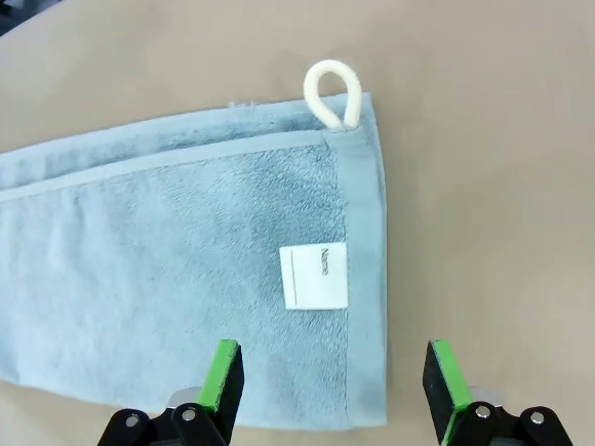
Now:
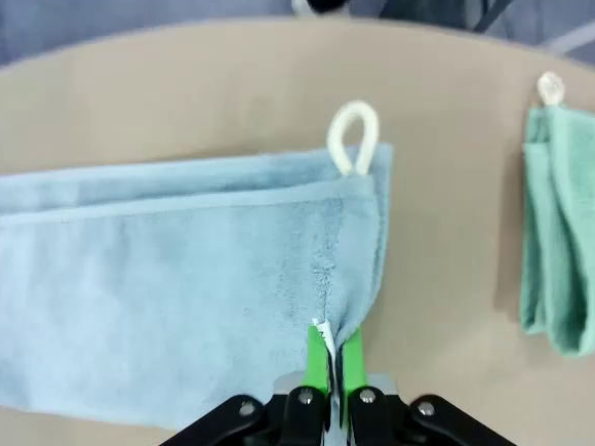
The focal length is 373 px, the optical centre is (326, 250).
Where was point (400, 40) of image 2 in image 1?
out of view
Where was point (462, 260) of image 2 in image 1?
out of view
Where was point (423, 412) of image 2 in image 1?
on the gripper
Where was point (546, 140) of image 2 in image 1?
out of view
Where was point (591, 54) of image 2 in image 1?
out of view
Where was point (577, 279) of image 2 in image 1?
out of view
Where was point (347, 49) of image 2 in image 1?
out of view
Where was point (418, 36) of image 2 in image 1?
out of view
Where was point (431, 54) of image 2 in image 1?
out of view
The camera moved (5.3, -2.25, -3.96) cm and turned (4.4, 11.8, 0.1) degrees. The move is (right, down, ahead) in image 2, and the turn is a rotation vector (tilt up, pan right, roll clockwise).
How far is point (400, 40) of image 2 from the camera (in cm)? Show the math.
In image 1: out of view, so can't triangulate
Depth ≈ 20.9 cm
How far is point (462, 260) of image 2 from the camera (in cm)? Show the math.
In image 1: out of view, so can't triangulate
Depth ≈ 23.9 cm
